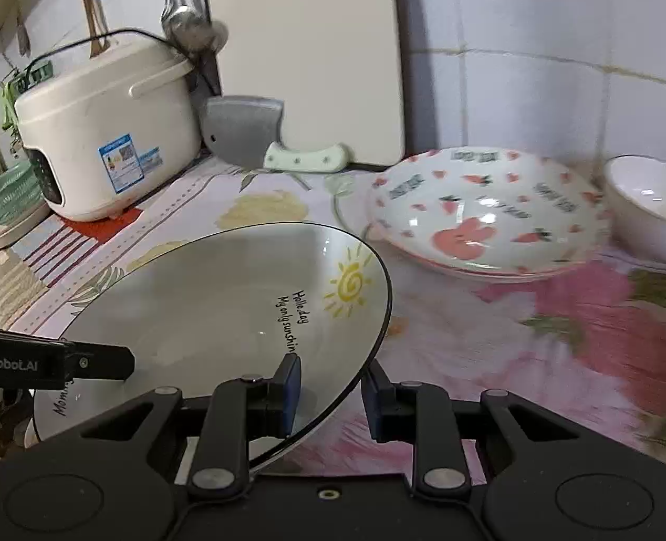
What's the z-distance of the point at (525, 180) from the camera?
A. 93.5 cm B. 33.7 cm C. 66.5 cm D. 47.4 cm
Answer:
B
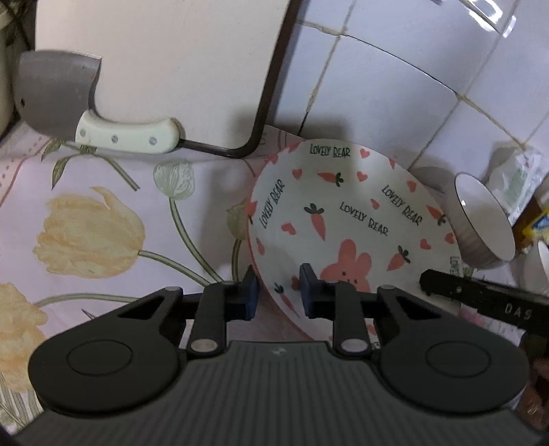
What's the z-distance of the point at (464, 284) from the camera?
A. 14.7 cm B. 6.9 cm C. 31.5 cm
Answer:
A
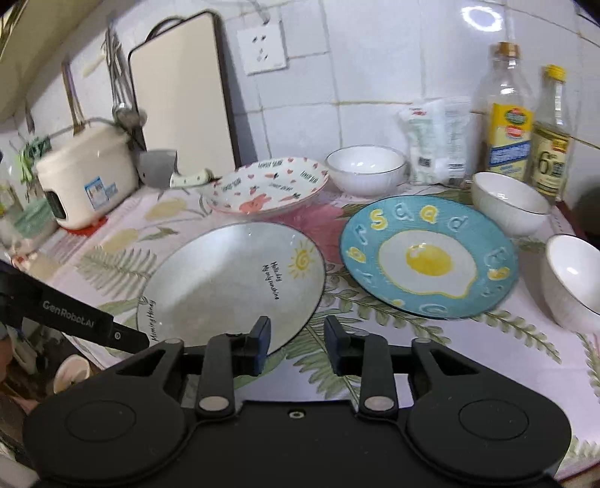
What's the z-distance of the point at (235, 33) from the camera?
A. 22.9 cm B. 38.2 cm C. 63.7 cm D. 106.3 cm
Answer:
B
